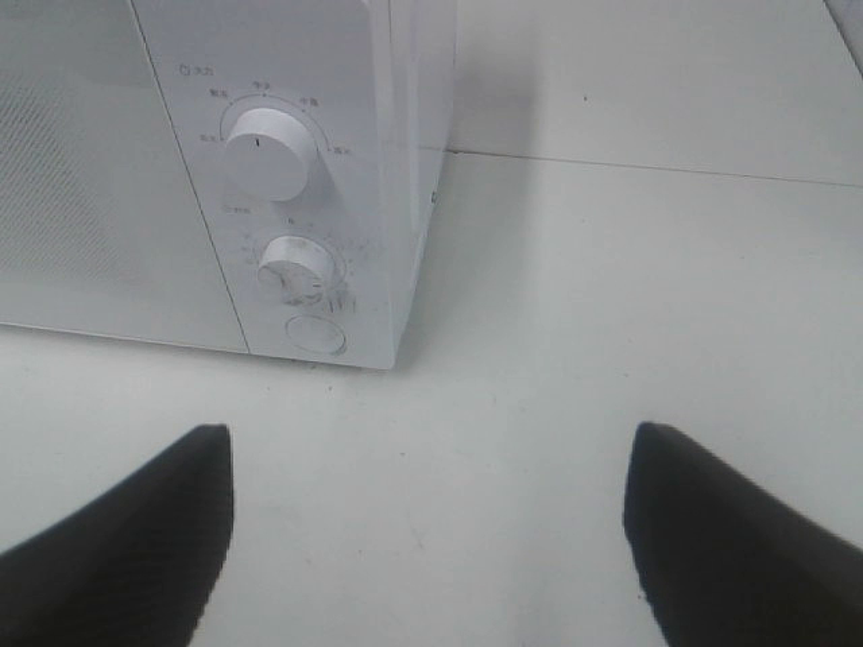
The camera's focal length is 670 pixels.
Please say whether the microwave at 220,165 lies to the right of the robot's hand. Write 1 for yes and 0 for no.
0
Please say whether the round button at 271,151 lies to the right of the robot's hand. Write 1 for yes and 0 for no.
0
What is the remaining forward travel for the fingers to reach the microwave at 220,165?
0.213 m forward.
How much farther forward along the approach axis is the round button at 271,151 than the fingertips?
Close to 0.185 m.
